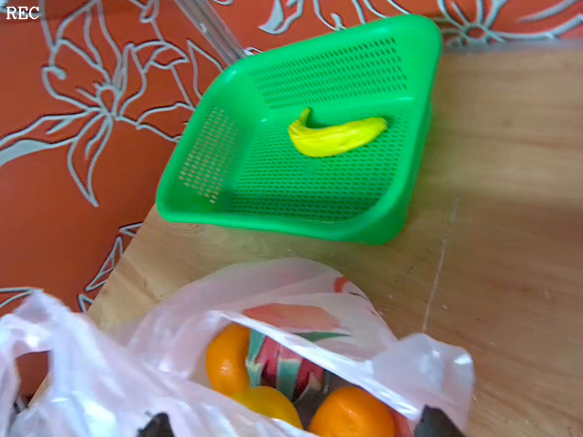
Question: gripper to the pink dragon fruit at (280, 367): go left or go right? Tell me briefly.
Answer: Easy: left.

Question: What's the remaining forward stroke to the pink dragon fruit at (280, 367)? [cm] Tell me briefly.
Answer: Looks like 18.9 cm.

